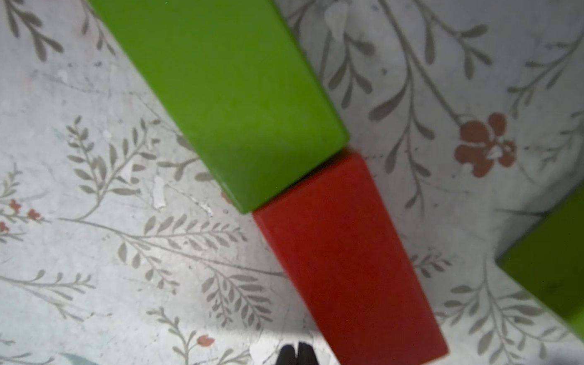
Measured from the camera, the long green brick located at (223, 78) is 5.7 cm away.
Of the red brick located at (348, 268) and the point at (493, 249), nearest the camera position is the red brick located at (348, 268).
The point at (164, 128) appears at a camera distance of 9.0 cm.
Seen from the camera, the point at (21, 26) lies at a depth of 8.6 cm.
